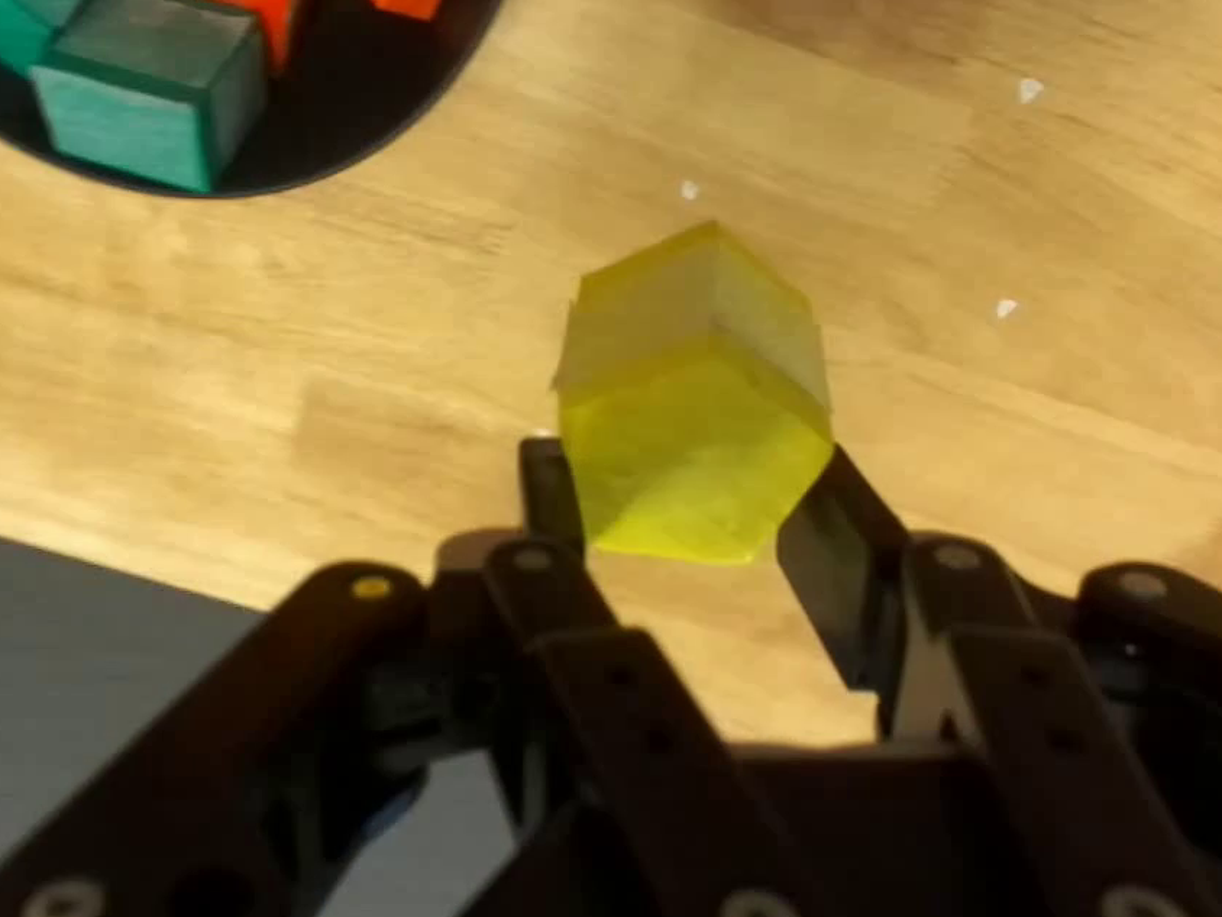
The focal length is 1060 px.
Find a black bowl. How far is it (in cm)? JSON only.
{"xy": [374, 64], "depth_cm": 26.4}
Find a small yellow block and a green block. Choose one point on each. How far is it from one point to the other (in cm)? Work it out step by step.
Small yellow block: at (695, 433), depth ≈ 15.1 cm
Green block: at (148, 74), depth ≈ 23.6 cm
Offset in the image plane ≈ 13.2 cm
Depth offset = 23.6 - 15.1 = 8.5 cm
Distance = sqrt(offset in the image plane^2 + depth offset^2) = sqrt(13.2^2 + 8.5^2) = 15.7 cm
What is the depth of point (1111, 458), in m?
0.359
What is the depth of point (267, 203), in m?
0.336
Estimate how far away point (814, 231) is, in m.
0.318
